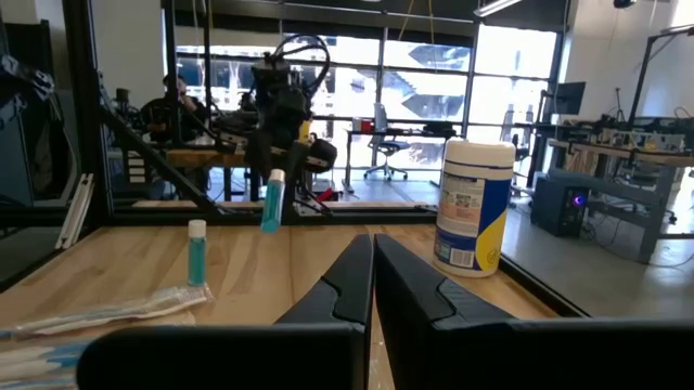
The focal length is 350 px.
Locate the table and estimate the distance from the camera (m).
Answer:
(325, 251), 0.622 m

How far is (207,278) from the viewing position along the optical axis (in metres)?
0.509

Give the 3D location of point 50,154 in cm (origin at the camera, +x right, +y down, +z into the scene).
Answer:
(-163.2, -20.7, 193.3)

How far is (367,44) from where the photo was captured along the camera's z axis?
14.604 feet

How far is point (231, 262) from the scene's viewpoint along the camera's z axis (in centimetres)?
56.3

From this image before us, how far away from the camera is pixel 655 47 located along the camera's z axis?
3.344 m

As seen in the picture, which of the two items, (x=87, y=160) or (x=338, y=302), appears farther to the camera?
(x=87, y=160)

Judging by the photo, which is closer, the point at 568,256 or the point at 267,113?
the point at 267,113

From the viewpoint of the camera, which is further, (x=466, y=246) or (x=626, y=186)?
(x=626, y=186)

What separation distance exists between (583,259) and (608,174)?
984 mm

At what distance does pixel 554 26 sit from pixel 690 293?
380.1cm

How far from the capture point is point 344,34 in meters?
4.346

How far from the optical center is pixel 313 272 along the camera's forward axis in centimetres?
54.4

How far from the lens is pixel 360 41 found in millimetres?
4430

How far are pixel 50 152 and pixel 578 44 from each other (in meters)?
5.664

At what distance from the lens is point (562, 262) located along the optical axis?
2526 mm

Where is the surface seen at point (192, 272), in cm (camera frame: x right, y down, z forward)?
(-20.9, 11.0, 48.1)

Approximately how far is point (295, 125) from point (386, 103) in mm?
4307
